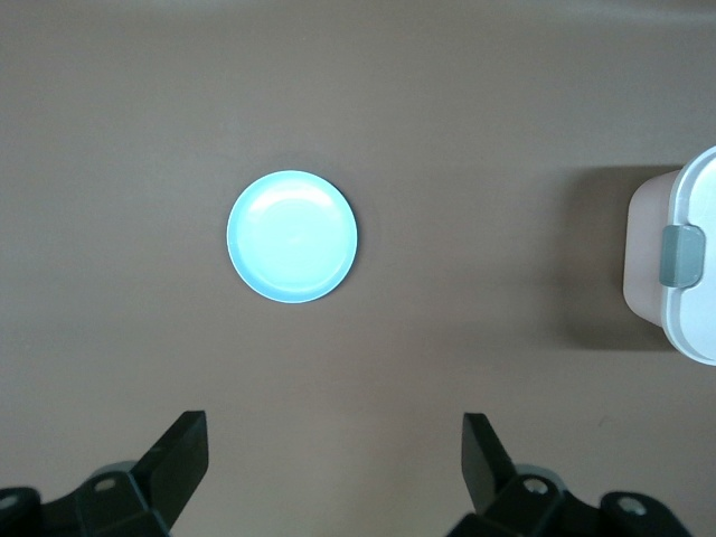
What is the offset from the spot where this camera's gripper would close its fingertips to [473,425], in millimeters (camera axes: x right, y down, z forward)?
(47, -12, -23)

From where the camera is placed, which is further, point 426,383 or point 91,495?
point 426,383

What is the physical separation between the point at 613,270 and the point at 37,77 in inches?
34.11

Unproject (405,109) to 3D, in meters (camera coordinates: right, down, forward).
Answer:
(0.060, -0.226, 0.595)

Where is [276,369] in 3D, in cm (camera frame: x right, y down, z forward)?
(-12.7, 14.5, 65.2)

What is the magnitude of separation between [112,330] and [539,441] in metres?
0.667

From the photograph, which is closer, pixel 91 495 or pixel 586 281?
pixel 91 495

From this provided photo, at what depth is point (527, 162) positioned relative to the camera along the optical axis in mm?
594

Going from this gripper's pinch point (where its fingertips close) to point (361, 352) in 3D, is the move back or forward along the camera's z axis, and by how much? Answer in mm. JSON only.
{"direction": "forward", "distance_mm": 476}

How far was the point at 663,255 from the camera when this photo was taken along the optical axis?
0.460 meters

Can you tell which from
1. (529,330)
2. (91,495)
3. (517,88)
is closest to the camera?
(91,495)

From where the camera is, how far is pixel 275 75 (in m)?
0.600

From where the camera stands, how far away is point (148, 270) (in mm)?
645

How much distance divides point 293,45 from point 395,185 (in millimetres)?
237

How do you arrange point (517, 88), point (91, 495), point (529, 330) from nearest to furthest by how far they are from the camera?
point (91, 495) < point (517, 88) < point (529, 330)

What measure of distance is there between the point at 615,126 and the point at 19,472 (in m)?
1.045

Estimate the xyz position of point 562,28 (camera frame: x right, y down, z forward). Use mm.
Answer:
(266, -325, 570)

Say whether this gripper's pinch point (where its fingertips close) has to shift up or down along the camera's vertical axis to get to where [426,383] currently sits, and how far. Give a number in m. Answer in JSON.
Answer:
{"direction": "down", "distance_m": 0.100}

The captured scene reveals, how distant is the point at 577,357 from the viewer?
2.041 ft

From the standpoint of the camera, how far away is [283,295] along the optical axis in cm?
62.6

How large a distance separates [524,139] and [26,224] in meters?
0.738

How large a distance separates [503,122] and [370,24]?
22.5 cm

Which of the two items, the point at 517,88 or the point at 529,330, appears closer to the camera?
the point at 517,88

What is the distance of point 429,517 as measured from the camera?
0.666 meters

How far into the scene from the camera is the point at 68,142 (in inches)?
24.76

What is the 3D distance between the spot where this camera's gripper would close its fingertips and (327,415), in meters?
0.516

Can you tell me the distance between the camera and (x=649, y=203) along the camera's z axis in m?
0.526
